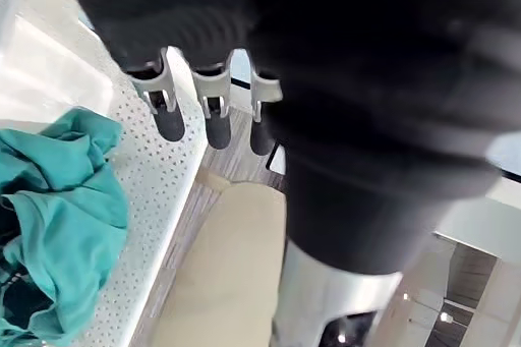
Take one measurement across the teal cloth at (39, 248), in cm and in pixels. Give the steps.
Real size ≈ 25.2 cm
Opposite edges: (14, 346), (77, 109)
Apparent size = √((77 − 14)² + (346 − 109)²) = 245 px
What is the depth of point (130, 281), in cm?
36.8
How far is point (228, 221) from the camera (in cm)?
41.5
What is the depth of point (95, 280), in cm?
29.7
